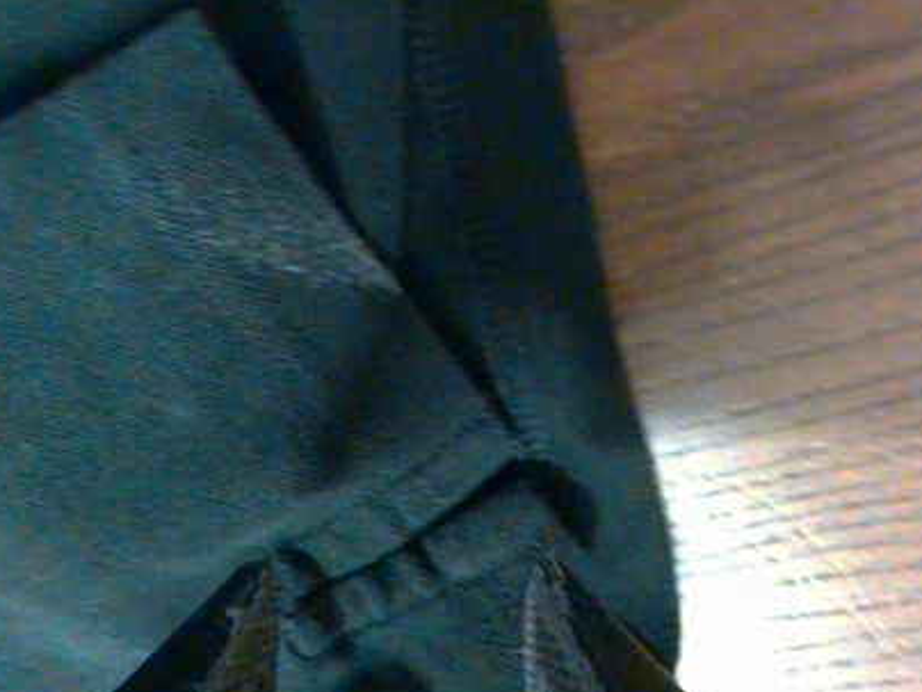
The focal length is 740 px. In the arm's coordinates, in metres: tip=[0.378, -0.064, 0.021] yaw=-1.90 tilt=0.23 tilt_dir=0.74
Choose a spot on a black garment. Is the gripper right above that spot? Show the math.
Black garment: at (142, 309)
Spot straight below the gripper: (433, 517)
Gap right in the image ≈ -0.046 m
Gap up in the image ≈ 0.033 m
Image right, in the arm's axes = (cos(yaw), sin(yaw)) = (cos(-1.90), sin(-1.90)) = (-0.323, -0.946)
Image up, in the arm's axes = (-sin(yaw), cos(yaw)) = (0.946, -0.323)
Move = gap right × image right + gap up × image up = -0.046 × (-0.323, -0.946) + 0.033 × (0.946, -0.323) = (0.046, 0.033) m
Goal = tip + move = (0.378, -0.064) + (0.046, 0.033) = (0.424, -0.031) m
Length of the move = √(0.046² + 0.033²) = 0.057 m
Lined up (within 0.02 m)? 0.057 ≥ 0.02, so no
